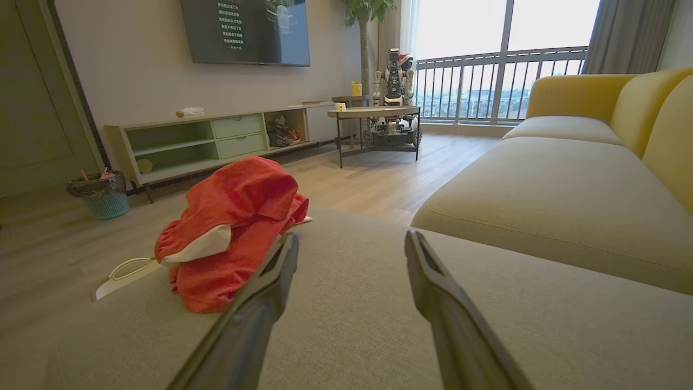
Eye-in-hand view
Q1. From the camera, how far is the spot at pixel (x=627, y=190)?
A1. 62.8 centimetres

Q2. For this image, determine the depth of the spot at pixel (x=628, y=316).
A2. 25.8 centimetres

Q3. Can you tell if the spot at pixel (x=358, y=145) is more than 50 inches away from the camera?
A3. yes

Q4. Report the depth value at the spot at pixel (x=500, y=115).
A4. 296.0 centimetres

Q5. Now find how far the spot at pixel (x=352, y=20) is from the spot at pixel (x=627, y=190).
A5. 296.4 centimetres

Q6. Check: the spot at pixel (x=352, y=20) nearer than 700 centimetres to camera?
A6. yes

